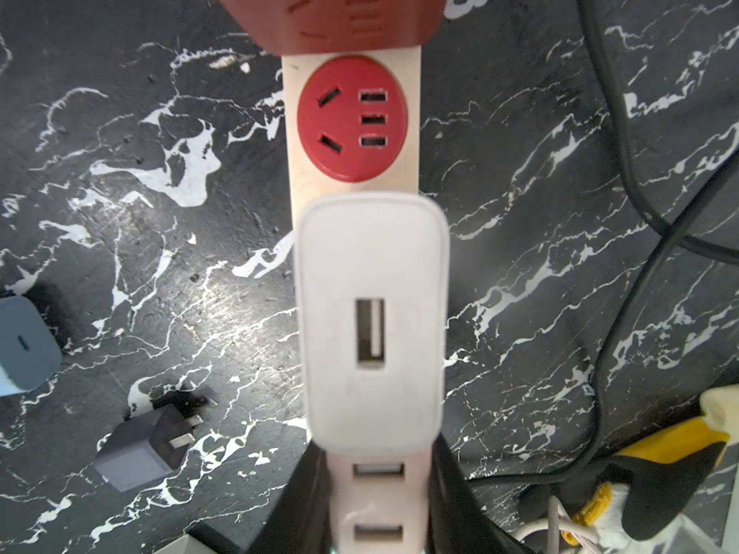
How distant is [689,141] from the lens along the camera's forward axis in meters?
0.173

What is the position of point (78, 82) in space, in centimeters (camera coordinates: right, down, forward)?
(-12.3, -7.7, 13.4)

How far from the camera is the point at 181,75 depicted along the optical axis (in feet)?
0.446

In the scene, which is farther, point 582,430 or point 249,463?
point 582,430

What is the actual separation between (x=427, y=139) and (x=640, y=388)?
0.259 meters

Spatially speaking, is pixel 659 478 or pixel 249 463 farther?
pixel 659 478

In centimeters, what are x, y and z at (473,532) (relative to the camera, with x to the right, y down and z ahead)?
(2.1, 4.7, 6.1)

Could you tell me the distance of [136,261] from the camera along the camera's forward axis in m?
0.164

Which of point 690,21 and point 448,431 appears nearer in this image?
point 690,21

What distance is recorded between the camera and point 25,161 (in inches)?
5.61

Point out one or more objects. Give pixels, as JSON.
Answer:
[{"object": "white USB charger", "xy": [372, 325]}]

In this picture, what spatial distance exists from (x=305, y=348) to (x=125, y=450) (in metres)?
0.183

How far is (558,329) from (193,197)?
237 mm

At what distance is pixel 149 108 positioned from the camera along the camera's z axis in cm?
14.0

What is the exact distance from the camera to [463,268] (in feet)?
0.612

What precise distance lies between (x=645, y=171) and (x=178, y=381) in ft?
0.997

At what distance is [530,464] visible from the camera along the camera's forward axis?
10.36 inches

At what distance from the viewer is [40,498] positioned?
21.5cm
